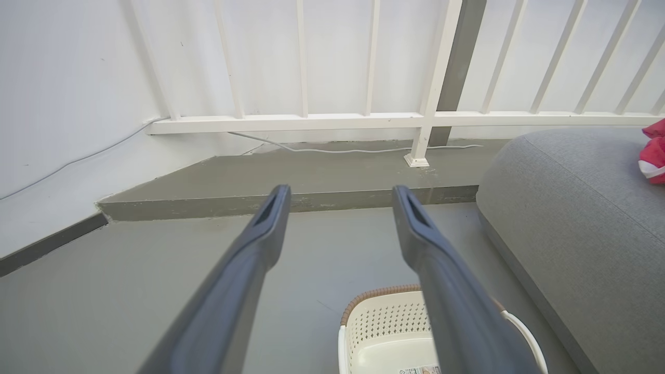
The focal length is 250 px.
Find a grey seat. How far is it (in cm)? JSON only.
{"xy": [571, 205], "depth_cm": 42.9}
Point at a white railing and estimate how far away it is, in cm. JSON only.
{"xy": [428, 118], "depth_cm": 80.7}
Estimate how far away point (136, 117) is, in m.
0.693
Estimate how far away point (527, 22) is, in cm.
86.5
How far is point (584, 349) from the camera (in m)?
0.395
